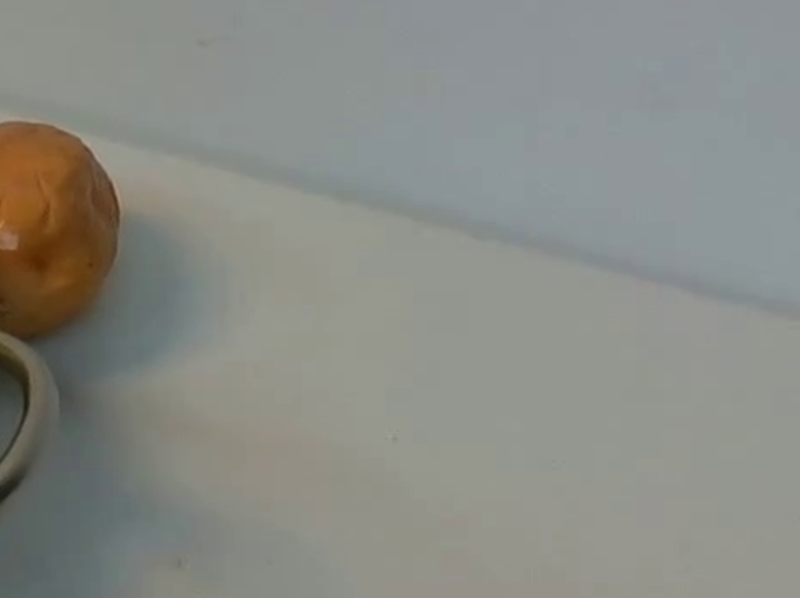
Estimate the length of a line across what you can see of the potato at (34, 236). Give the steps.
Physical size ≈ 7.1 cm
Endpoints: (5, 123), (58, 328)
Size in pixels = √((58 - 5)² + (328 - 123)²) = 212 px
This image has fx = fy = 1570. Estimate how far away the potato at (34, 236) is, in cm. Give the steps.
Distance = focal length × physical size / size in pixels = 1570 × 7.1 / 212 = 52.6 cm
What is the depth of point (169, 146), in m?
0.636
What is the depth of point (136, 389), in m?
0.526
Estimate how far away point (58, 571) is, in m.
0.463
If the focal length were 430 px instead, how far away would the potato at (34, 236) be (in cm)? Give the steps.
Distance = focal length × physical size / size in pixels = 430 × 7.1 / 212 = 14.4 cm
